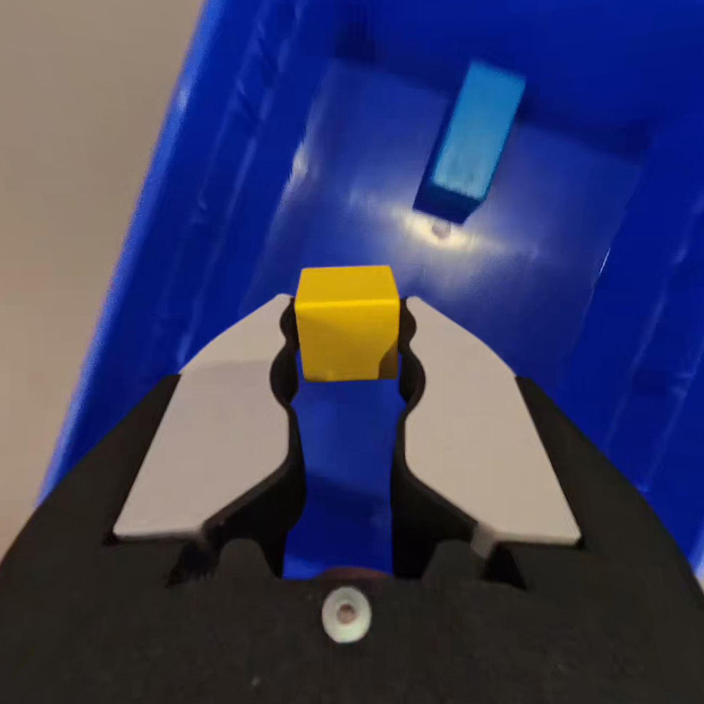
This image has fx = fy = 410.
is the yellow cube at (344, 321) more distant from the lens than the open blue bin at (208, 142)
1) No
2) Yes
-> 1
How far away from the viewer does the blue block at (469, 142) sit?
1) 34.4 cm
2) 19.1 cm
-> 2
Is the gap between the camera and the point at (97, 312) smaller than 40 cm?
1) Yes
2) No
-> 1
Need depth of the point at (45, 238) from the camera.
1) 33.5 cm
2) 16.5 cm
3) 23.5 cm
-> 3
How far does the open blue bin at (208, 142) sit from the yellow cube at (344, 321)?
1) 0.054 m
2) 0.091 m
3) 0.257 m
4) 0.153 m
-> 2
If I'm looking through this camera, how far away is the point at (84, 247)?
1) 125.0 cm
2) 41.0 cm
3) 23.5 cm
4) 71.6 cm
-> 3
